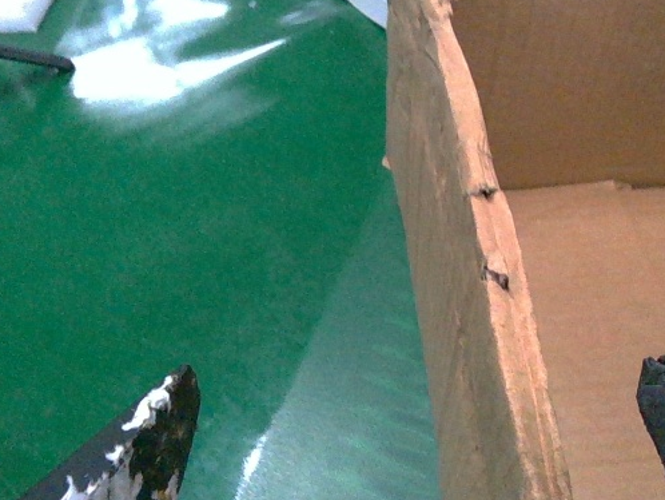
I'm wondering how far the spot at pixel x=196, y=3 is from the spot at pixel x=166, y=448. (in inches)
about 23.9 in
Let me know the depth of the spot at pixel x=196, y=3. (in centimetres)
about 60.2 cm
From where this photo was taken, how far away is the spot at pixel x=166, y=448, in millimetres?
about 87 mm
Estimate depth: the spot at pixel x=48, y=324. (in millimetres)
about 365 mm
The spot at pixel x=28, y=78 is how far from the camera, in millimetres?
about 536 mm
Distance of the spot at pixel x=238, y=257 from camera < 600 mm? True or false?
true
